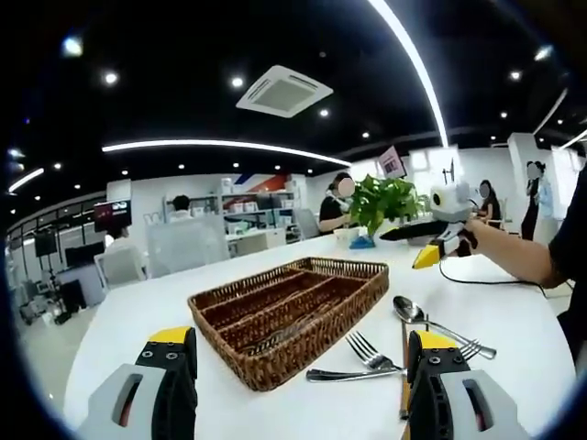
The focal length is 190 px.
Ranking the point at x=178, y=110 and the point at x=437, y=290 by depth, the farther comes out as the point at x=178, y=110.
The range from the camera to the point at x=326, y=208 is 6.3 feet.
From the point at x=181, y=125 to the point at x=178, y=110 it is 1.3 feet.
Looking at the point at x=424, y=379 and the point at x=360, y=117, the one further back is the point at x=360, y=117.
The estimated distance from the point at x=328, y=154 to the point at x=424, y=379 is 17.4 feet.
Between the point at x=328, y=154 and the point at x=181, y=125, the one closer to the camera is the point at x=181, y=125.
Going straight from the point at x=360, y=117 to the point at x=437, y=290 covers 11.9 feet.
